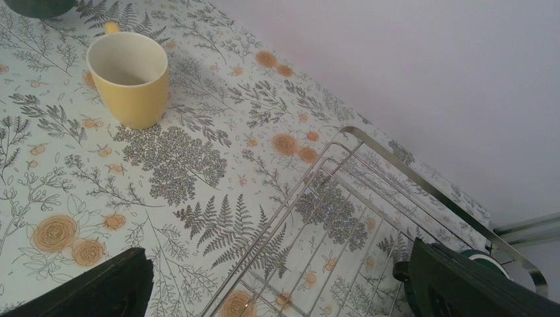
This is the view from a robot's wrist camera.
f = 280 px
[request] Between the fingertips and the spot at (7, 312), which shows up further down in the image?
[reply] In the image, the spot at (7, 312) appears further down.
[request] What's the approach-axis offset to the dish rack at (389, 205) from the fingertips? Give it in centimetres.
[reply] The dish rack at (389, 205) is 31.5 centimetres ahead.
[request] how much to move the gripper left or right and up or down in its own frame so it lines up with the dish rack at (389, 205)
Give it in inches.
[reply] Aligning the claw with the dish rack at (389, 205) in gripper coordinates takes 6.5 inches right and 7.4 inches down.
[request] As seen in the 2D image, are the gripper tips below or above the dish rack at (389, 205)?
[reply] In the 2D image, the gripper tips are below the dish rack at (389, 205).
